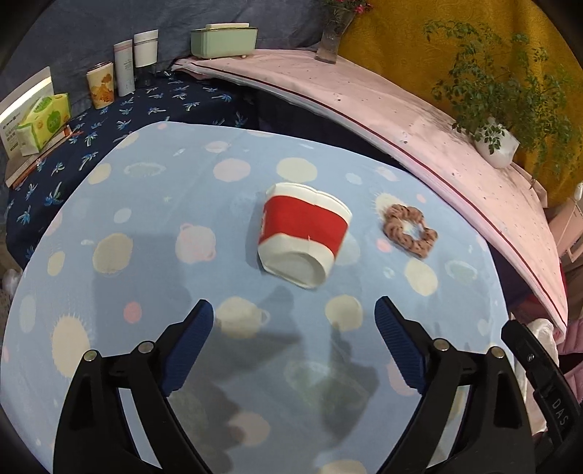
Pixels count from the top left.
Question: What's the distance from my viewpoint to the surface at [260, 177]? In centimetres, please.
Answer: 25.6 cm.

Question: From the viewpoint of this shot, is the surface at [462, 199] under 50 cm away?
Answer: Yes.

Question: What's the distance from my viewpoint to the surface at [205, 348]? In centimetres, please.
Answer: 14.2 cm.

Question: Which lies at a shorter distance from the camera: the surface at [251, 121] or the surface at [215, 179]?
Answer: The surface at [215, 179].

Question: For this photo, is the surface at [404, 154] or the surface at [356, 318] closer to the camera?
Answer: The surface at [356, 318].

